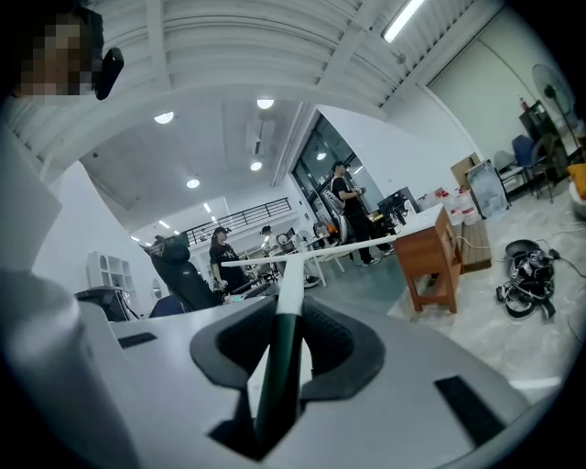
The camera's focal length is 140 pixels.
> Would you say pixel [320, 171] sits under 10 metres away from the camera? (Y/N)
Y.
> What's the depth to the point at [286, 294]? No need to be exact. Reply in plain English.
Close to 0.1 metres.
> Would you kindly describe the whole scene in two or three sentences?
A dark gripper holding a pale T-shaped object fills the lower middle of this wide, rounded view. Beyond it is a bright room with white walls and ceiling lights, where people in dark clothing stand among chairs and equipment. On the right are a brown wooden table, a standing fan and a tangle of black gear on the floor.
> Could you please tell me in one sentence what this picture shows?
It is a fisheye view from a gripper-mounted camera, looking out over a white-walled indoor workspace with several people and pieces of equipment.
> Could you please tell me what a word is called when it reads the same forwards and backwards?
It is called a palindrome.
